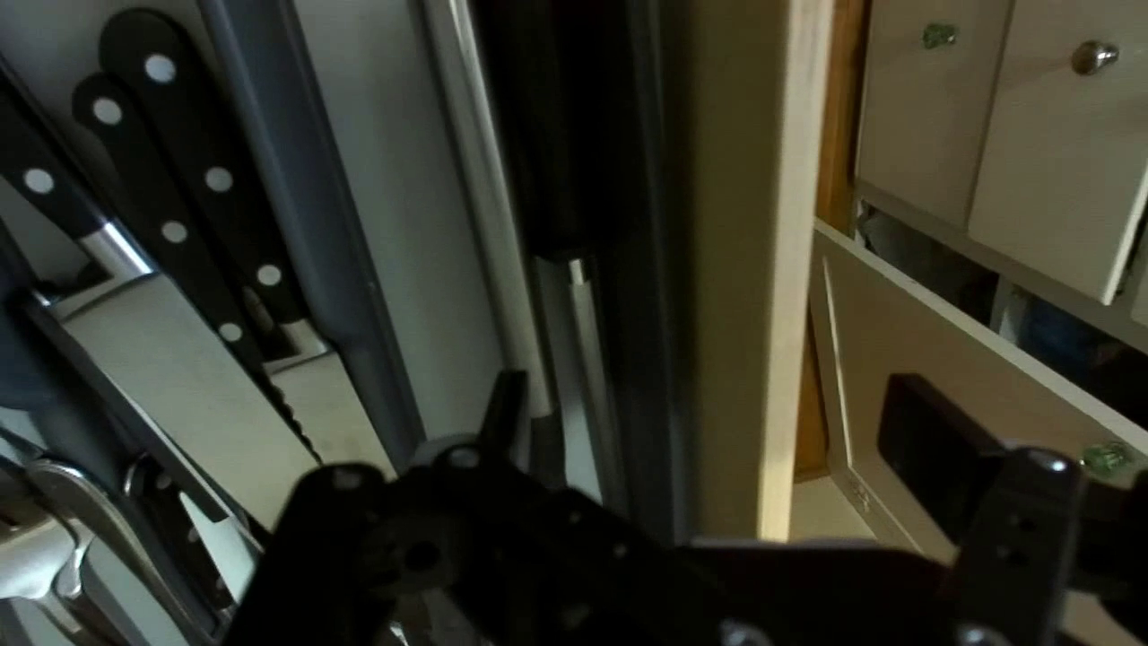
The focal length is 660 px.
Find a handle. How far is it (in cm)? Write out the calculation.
Position in the image: (149, 56)
Edges: (183, 184), (241, 145)
Span in pixels = sqrt((241 - 183)^2 + (184 - 145)^2) = 70 px
Actual span: about 2.2 cm
Distance from the camera = focal length * actual span / span in pixels = 660 * 2.2 / 70 = 20.7 cm
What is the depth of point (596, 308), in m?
0.259
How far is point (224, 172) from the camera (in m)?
0.213
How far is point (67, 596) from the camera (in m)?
0.275
